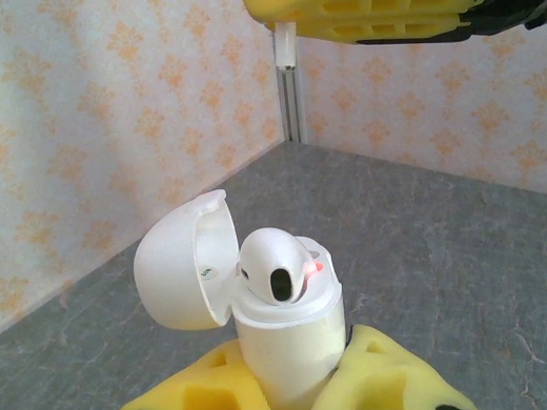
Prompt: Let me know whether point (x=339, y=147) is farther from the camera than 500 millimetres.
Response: Yes.

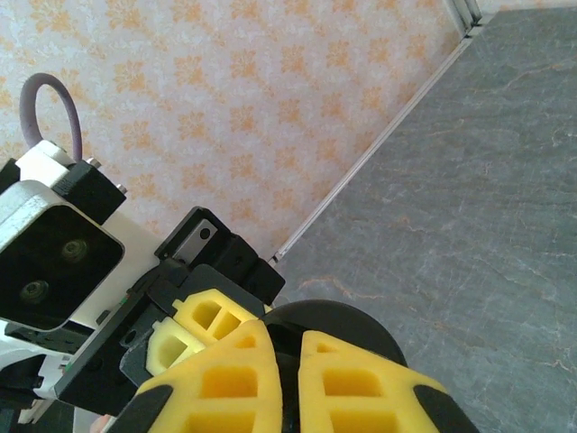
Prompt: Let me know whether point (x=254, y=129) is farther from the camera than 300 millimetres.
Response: Yes.

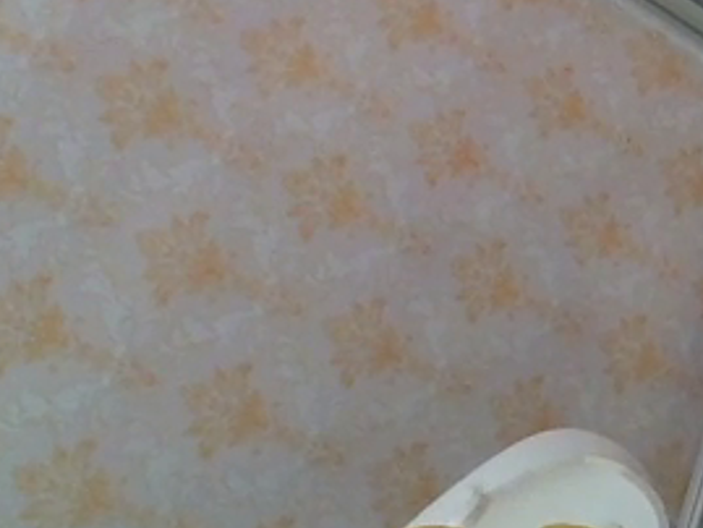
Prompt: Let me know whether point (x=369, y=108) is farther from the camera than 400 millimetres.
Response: Yes.

